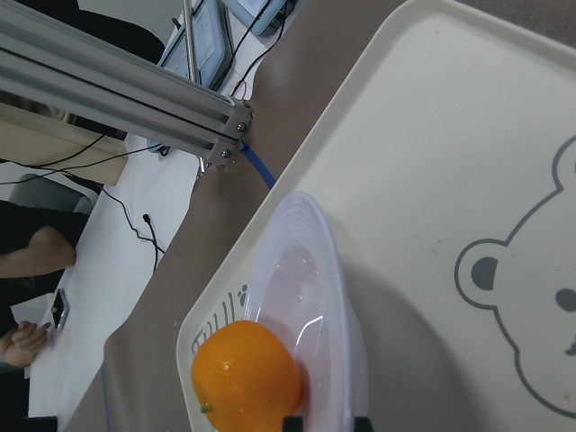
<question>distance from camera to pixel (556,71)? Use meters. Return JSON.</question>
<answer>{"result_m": 0.203}</answer>
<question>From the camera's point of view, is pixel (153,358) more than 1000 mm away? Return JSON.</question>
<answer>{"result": false}</answer>
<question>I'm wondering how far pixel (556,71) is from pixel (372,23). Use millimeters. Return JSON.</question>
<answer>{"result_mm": 151}</answer>
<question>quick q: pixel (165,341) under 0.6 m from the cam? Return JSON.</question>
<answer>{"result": true}</answer>
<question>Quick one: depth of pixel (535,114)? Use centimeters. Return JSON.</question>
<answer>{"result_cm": 20.6}</answer>
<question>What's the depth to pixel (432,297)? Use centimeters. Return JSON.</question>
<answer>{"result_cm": 22.7}</answer>
